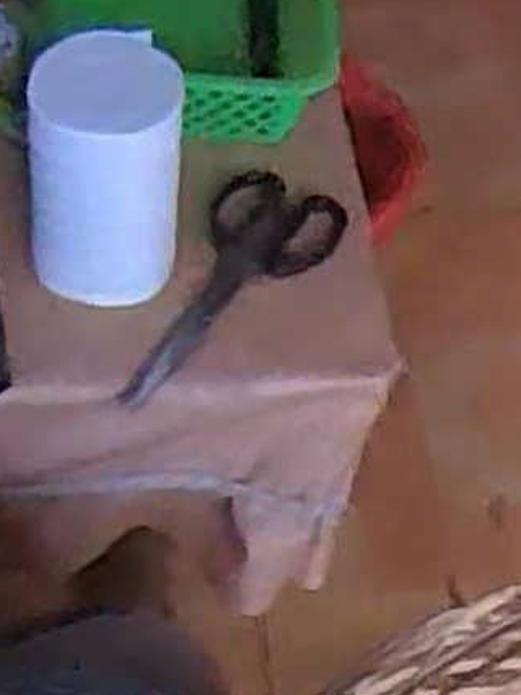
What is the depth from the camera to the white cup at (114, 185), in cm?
70.7
